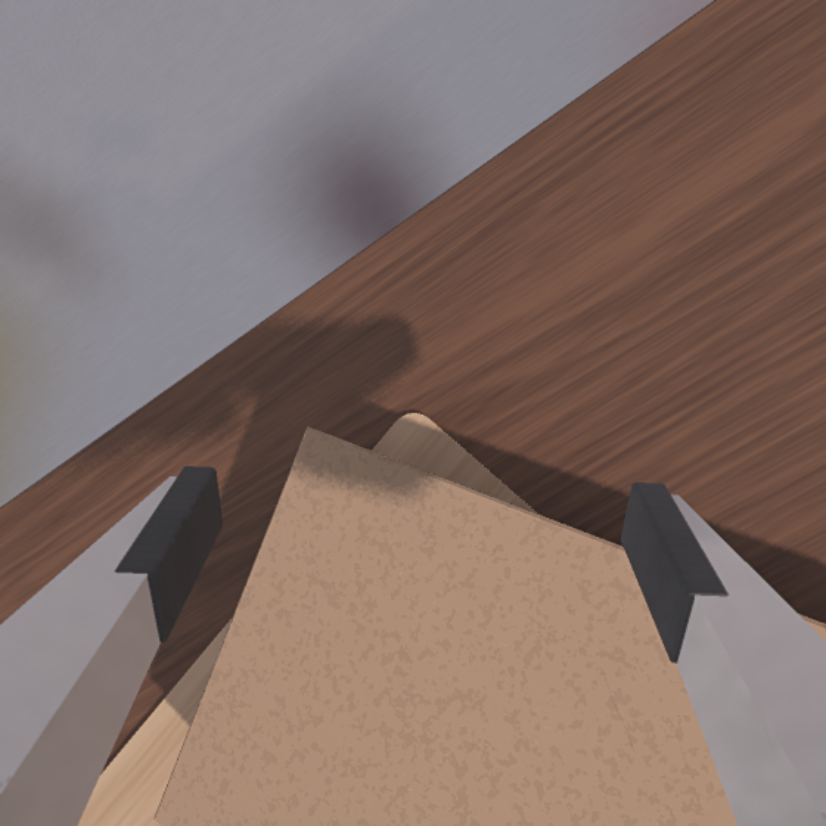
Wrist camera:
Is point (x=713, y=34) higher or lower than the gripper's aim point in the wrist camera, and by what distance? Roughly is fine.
It's 8 centimeters up.

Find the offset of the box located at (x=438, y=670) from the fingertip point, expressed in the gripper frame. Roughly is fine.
It needs 0 centimeters right, 6 centimeters down and 2 centimeters forward.

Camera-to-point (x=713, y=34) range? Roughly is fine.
It's 21 centimeters away.

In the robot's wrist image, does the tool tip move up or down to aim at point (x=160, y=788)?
Down from the camera's view.

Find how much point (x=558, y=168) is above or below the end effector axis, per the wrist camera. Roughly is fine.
Jog 4 centimeters up.

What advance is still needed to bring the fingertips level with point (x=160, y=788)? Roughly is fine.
Close to 5 centimeters.

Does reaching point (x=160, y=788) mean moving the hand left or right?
My answer: left.

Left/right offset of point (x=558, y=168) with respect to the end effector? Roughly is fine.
Looks like 4 centimeters right.

